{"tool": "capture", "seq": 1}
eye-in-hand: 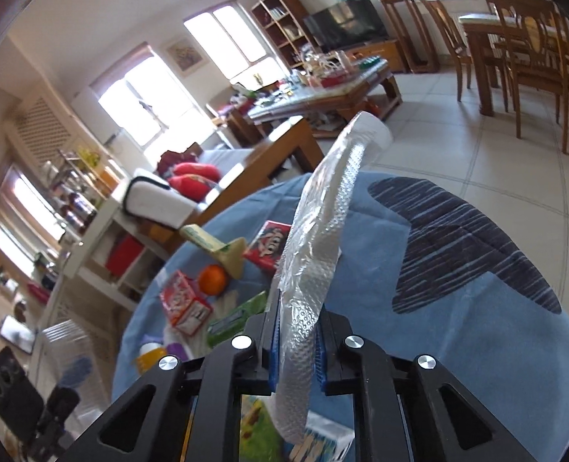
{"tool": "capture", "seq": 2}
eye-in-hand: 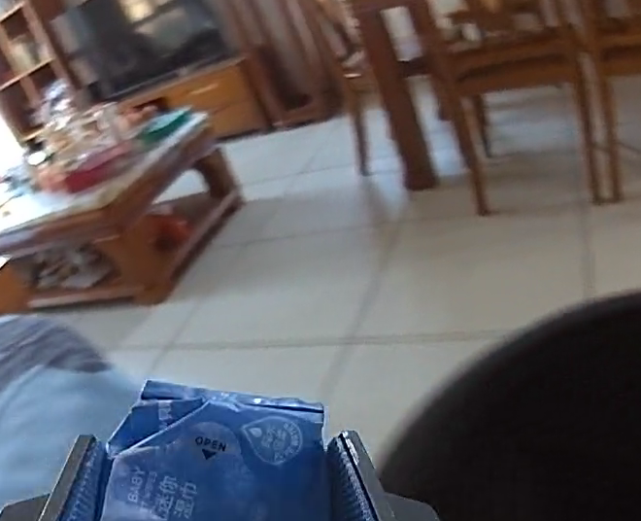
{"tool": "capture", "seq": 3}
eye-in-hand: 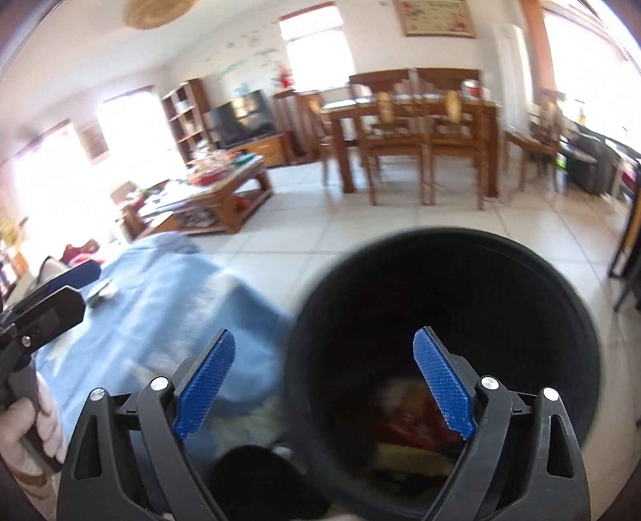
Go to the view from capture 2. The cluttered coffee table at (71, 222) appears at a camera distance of two hundred six centimetres.
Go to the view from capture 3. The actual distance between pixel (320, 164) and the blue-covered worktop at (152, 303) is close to three hundred sixteen centimetres.
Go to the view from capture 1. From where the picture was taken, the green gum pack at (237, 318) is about twenty-two centimetres away.
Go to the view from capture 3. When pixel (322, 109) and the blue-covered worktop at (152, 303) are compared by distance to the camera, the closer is the blue-covered worktop at (152, 303).
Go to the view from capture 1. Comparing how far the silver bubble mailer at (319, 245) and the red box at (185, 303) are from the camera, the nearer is the silver bubble mailer.
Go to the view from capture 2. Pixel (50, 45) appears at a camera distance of three hundred ninety-nine centimetres.
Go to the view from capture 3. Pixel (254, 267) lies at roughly one hundred sixty-five centimetres from the camera.
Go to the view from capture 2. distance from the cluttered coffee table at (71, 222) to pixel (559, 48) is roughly one hundred seventy-nine centimetres
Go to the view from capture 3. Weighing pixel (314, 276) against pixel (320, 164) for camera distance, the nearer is pixel (314, 276).
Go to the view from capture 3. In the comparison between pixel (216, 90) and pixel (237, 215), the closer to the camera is pixel (237, 215).
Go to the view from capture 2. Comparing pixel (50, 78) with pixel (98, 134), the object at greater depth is pixel (50, 78).
